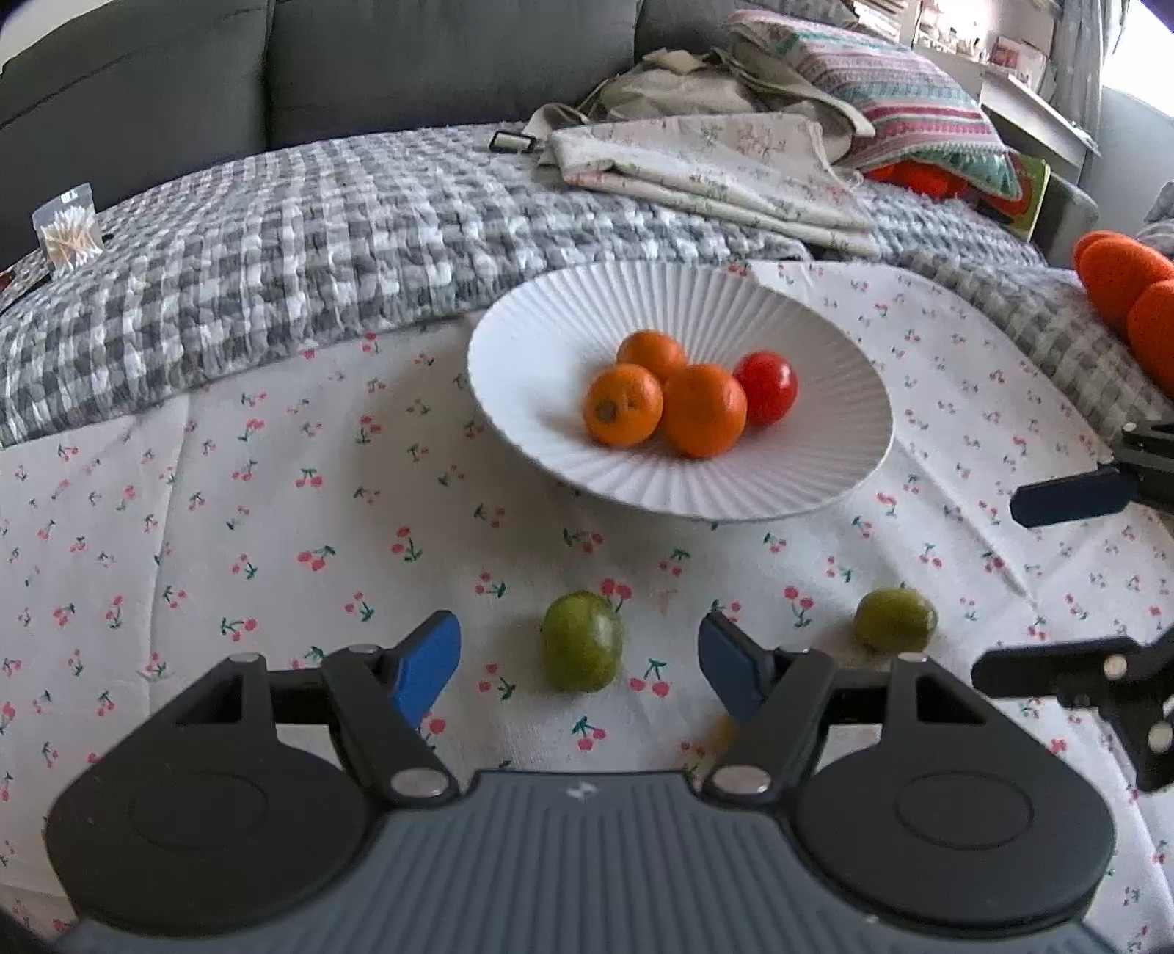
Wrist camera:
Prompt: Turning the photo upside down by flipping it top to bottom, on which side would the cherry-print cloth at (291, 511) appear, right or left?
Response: Left

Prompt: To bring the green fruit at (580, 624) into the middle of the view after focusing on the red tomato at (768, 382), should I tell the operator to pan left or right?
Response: Left

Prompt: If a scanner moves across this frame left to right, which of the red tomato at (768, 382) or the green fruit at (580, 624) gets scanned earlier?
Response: The green fruit

